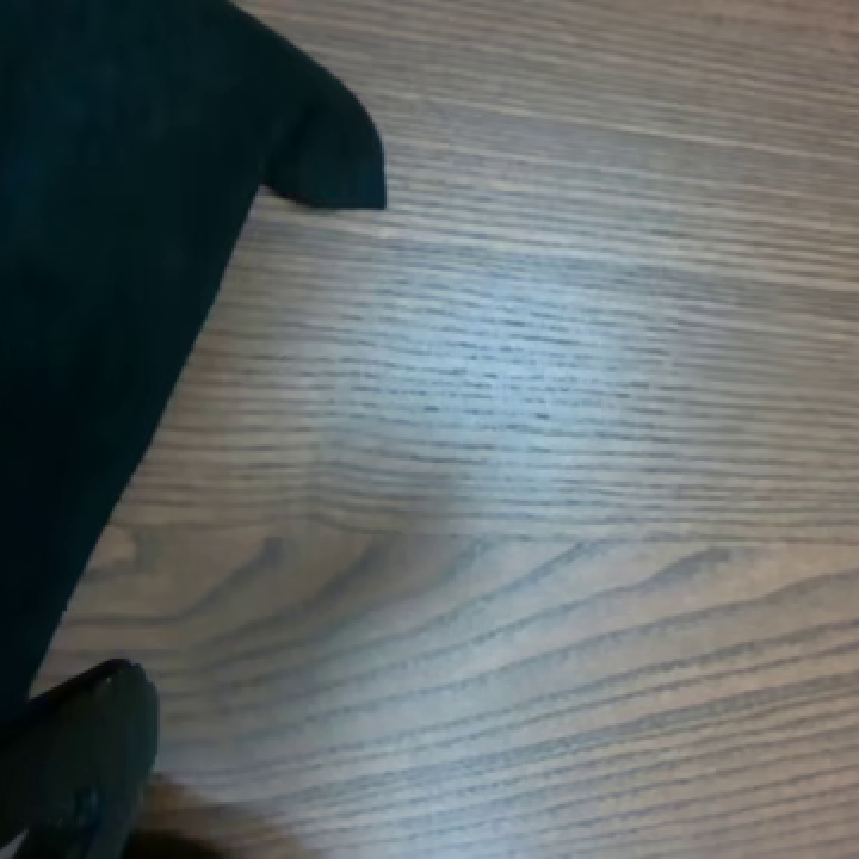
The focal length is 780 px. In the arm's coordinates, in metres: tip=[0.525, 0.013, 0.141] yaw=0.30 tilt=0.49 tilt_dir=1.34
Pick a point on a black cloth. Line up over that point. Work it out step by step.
Black cloth: at (25, 146)
Spot straight below the gripper: (396, 523)
Error right in the image ~ -0.096 m
Error up in the image ~ 0.100 m
Image right, in the arm's axes = (cos(yaw), sin(yaw)) = (cos(0.30), sin(0.30)) = (0.955, 0.296)
Image up, in the arm's axes = (-sin(yaw), cos(yaw)) = (-0.296, 0.955)
Move = error right * image right + error up * image up = -0.096 * (0.955, 0.296) + 0.100 * (-0.296, 0.955) = (-0.121, 0.067) m
New position = tip + move = (0.525, 0.013) + (-0.121, 0.067) = (0.404, 0.080) m
Distance to move = sqrt((-0.121)**2 + 0.067**2) = 0.138 m
Lined up already (within 0.02 m)? 0.138 >= 0.02, so no
